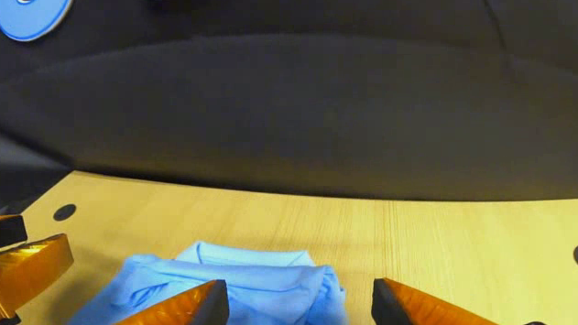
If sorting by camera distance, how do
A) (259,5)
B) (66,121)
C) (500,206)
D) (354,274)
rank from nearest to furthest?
(259,5), (354,274), (500,206), (66,121)

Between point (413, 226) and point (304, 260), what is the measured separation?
146 millimetres

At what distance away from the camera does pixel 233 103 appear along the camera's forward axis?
320mm

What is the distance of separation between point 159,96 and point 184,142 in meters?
0.08

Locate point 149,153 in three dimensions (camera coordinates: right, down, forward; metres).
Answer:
(-0.216, -0.015, 0.420)

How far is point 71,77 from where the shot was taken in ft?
1.07

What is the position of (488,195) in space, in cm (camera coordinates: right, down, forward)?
(28.1, 5.4, 34.3)

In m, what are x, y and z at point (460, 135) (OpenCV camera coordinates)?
(0.192, -0.033, 0.288)

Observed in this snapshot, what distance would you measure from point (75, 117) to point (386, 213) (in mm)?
506

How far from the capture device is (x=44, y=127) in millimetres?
418

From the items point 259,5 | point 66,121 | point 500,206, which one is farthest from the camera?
point 66,121

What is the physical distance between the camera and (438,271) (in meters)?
0.27

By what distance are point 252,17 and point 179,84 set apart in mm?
127

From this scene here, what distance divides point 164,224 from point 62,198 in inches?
11.99

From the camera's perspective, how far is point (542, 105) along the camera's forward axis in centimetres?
23.0

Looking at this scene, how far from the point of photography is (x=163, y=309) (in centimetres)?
11.0

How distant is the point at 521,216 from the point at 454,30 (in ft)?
0.99

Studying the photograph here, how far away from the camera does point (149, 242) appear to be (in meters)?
0.37

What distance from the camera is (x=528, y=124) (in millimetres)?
252

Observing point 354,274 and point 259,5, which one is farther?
point 354,274

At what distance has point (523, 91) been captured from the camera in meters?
0.23

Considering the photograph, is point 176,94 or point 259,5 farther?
point 176,94

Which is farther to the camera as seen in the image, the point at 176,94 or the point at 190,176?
the point at 190,176
